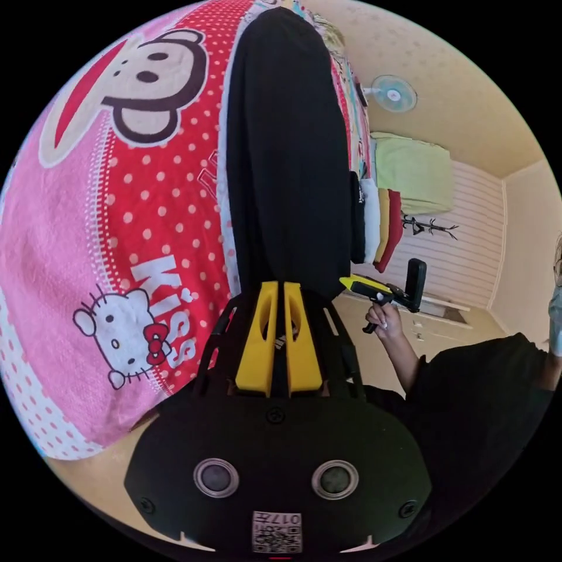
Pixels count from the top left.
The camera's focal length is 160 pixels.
Operator: which one is more distant the point at (x=238, y=283) or the point at (x=226, y=363)
Robot: The point at (x=238, y=283)
Operator: The point at (x=171, y=293) and the point at (x=222, y=224): which one is nearer to the camera?
Robot: The point at (x=171, y=293)
Operator: What distance is the point at (x=161, y=212) from the camera at?
Robot: 0.105 metres
Operator: Is it more than 0.05 metres from the camera to the point at (x=176, y=192)?
Robot: Yes
Operator: Please verify whether the lens is less than 0.05 metres from the point at (x=145, y=339).
Robot: No
